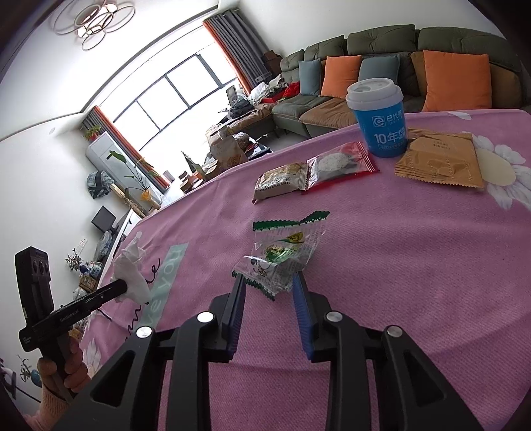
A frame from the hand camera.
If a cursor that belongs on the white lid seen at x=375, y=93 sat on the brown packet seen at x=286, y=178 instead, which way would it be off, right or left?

left

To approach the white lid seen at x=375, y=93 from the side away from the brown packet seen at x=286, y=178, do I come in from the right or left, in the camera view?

right

